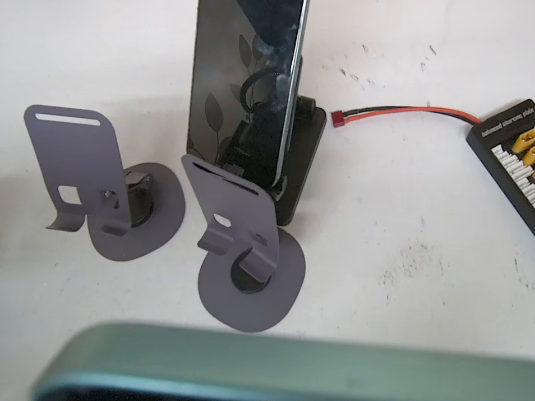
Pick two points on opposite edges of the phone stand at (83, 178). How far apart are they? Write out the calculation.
True span ≈ 12.5 cm
Edge pixels: (28, 134), (165, 243)
Span in the image = sqrt((165 - 28)^2 + (243 - 134)^2) = 175 px
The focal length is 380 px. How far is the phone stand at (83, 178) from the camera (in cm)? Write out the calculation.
Distance = focal length * true span / span in the image = 380 * 12.5 / 175 = 27.1 cm
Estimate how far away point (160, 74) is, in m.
0.407
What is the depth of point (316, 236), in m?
0.327
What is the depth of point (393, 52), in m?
0.408
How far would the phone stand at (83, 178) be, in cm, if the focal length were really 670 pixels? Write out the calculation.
Distance = focal length * true span / span in the image = 670 * 12.5 / 175 = 47.9 cm
